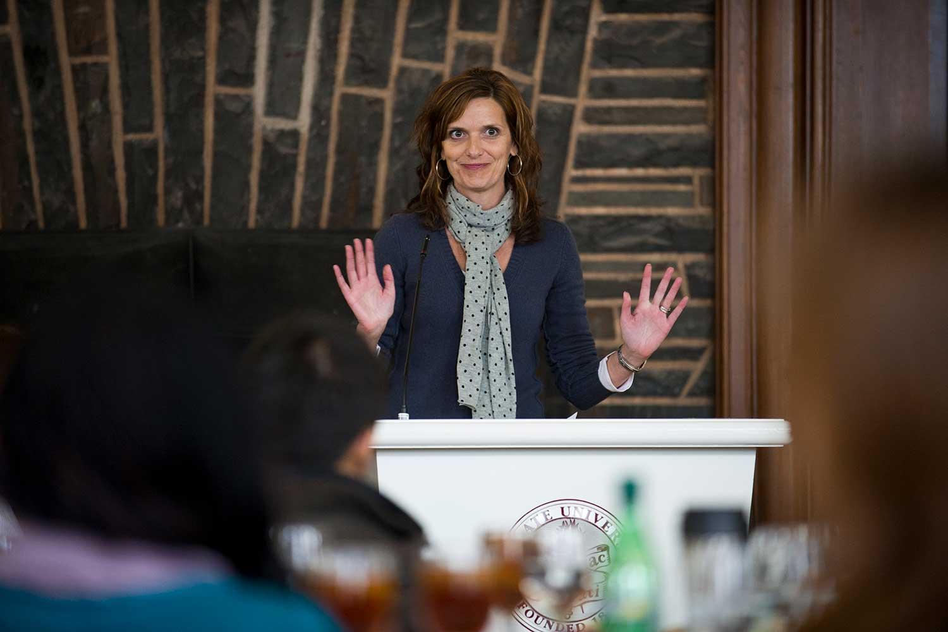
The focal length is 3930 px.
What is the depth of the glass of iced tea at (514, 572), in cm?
441.8
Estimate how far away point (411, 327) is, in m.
6.908
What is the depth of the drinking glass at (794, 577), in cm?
420.9
